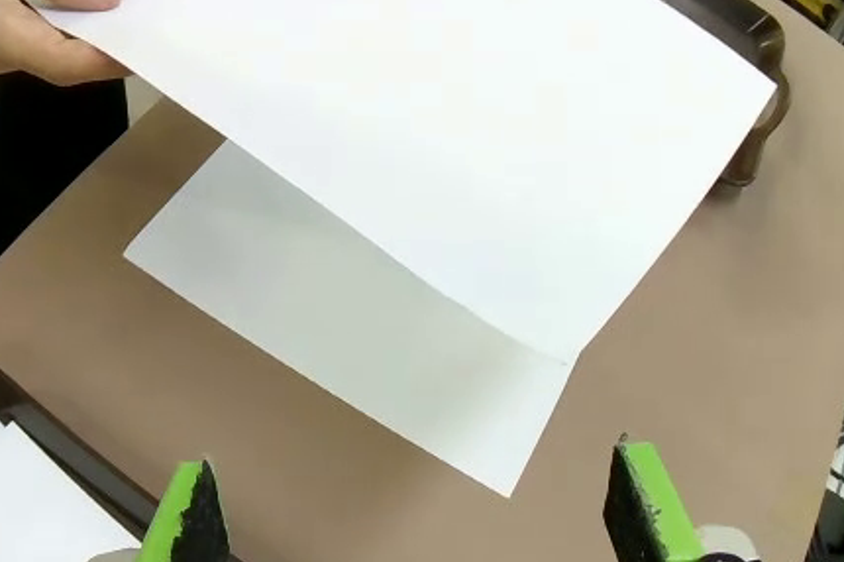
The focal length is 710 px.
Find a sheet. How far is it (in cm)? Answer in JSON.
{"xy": [242, 244], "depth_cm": 47.3}
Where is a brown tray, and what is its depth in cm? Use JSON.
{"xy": [707, 2], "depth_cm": 69.1}
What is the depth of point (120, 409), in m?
0.41
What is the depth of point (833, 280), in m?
0.55
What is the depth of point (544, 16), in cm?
33.3
